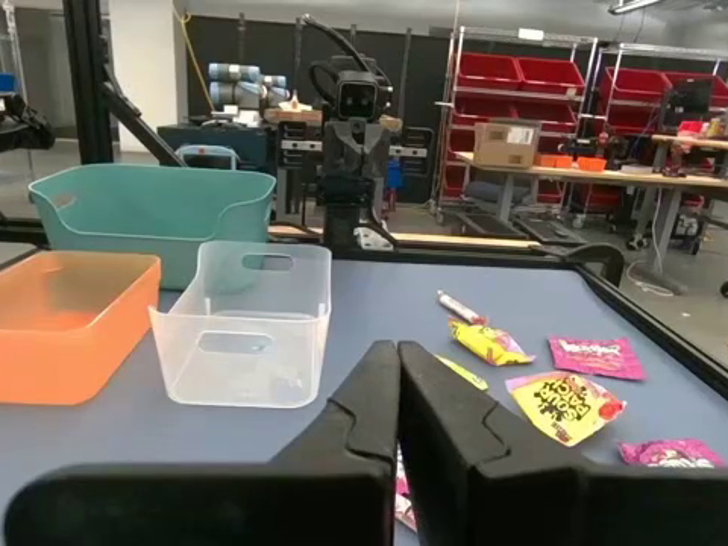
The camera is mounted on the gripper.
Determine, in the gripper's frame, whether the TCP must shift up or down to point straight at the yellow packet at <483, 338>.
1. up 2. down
2

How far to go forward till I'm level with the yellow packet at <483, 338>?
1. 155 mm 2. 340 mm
2

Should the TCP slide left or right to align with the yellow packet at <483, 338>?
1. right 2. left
1

